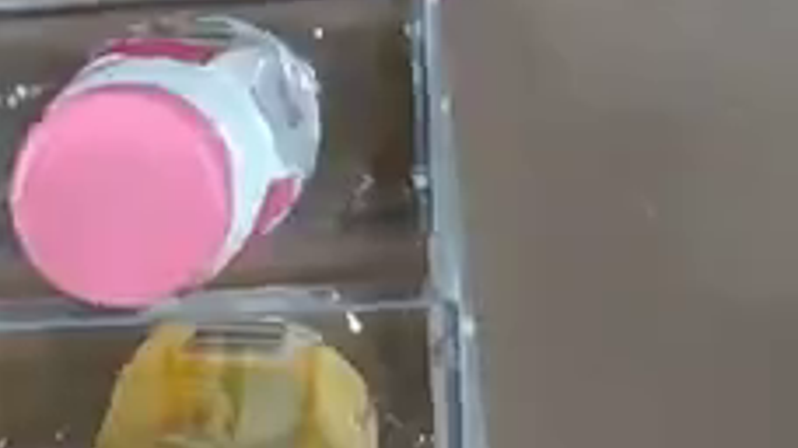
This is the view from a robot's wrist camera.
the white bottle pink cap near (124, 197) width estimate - 4 cm
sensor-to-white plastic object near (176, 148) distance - 25 cm
